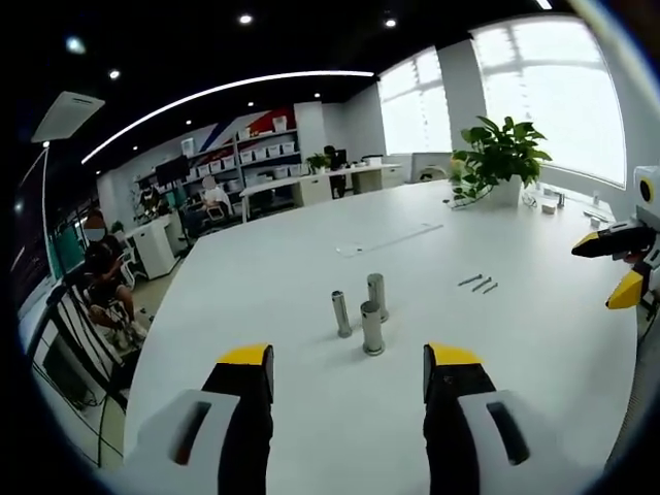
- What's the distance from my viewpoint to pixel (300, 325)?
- around 28.5 cm
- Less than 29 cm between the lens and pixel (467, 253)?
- nope
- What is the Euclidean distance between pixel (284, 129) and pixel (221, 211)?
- around 248.5 cm
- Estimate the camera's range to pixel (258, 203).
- around 377.0 cm
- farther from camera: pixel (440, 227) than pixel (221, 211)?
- nope
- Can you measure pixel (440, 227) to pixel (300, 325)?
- around 44.5 cm
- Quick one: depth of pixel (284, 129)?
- around 452.4 cm
